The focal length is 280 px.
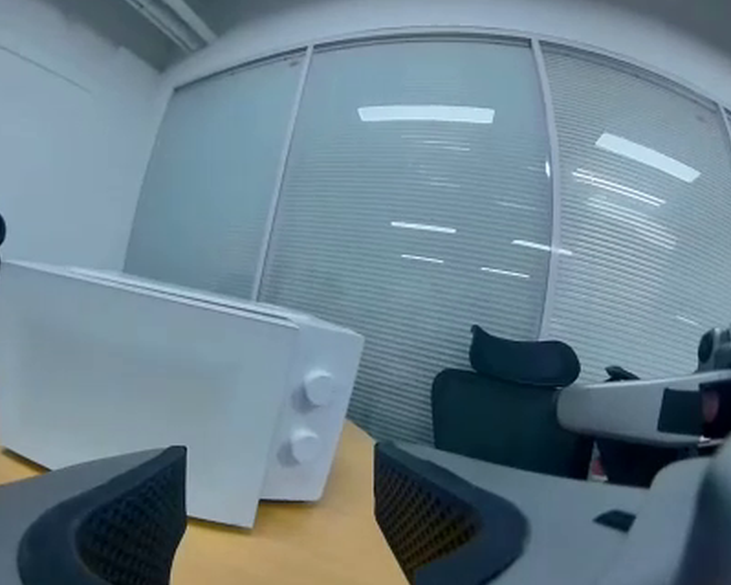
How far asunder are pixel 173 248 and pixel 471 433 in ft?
5.023

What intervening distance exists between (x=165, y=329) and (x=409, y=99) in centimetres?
127.9

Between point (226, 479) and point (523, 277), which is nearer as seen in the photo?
point (226, 479)

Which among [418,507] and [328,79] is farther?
[328,79]

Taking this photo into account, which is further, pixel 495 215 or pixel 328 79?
pixel 328 79

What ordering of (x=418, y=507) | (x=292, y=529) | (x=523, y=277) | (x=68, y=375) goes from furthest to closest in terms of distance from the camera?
(x=523, y=277)
(x=292, y=529)
(x=68, y=375)
(x=418, y=507)

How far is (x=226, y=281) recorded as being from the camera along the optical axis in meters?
1.141

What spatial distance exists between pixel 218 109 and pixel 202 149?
0.275m

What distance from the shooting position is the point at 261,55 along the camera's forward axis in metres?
1.261

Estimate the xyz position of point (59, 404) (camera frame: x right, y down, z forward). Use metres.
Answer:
(-0.304, 0.115, 0.157)

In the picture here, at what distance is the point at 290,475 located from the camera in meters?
0.294

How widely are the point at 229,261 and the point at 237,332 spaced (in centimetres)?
106.1

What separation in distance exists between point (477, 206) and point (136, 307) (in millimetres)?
1051

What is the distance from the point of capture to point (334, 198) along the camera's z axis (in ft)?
3.588

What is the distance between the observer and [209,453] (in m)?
0.215

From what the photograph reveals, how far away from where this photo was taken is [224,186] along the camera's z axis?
1212 millimetres

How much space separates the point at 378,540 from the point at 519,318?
829mm

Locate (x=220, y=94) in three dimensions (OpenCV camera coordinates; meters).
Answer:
(-0.780, -1.220, 1.318)

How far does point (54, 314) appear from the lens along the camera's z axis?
0.159 meters

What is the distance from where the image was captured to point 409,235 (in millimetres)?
1024

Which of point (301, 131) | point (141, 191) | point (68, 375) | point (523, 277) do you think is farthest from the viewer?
point (141, 191)

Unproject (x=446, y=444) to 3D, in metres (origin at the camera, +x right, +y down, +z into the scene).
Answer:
(0.198, 0.338, 0.595)

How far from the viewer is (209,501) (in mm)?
212
